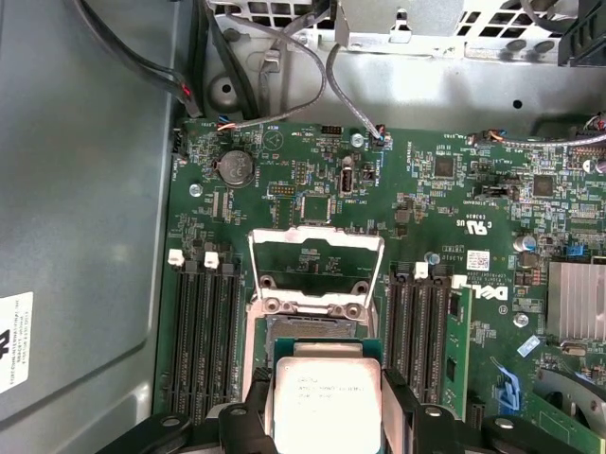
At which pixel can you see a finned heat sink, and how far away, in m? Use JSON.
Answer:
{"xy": [574, 300], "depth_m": 0.204}

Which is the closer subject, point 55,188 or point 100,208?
point 55,188

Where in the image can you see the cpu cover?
(316, 237)

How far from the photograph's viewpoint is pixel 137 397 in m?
0.214

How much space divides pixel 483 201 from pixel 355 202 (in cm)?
7.5

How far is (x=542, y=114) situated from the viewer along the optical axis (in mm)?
234

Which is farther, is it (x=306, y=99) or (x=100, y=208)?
(x=306, y=99)

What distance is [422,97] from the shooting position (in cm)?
23.9

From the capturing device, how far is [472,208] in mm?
219

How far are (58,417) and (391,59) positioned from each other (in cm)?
25.7

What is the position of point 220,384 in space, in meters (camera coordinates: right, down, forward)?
(-0.048, 0.089, 0.218)

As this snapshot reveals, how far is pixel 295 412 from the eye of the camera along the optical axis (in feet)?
0.489

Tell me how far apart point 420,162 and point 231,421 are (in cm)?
17.6

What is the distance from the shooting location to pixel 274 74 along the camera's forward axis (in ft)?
0.800

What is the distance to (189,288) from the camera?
0.726ft

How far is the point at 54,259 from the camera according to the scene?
13.4cm

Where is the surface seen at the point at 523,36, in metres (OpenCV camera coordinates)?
(0.135, -0.119, 0.226)

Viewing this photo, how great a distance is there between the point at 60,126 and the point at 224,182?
3.91 inches

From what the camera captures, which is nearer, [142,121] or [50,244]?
[50,244]
